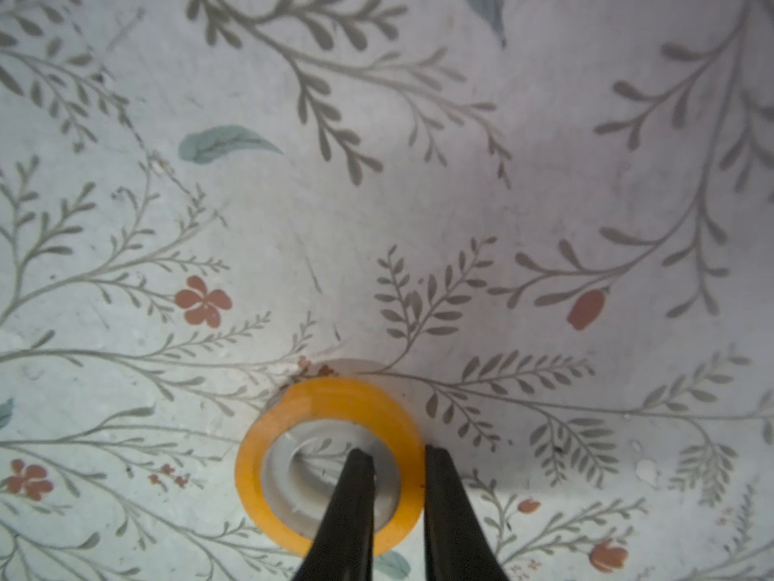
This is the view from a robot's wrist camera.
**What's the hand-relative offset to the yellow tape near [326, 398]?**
left: 0.8 inches, up: 0.9 inches, forward: 0.2 inches

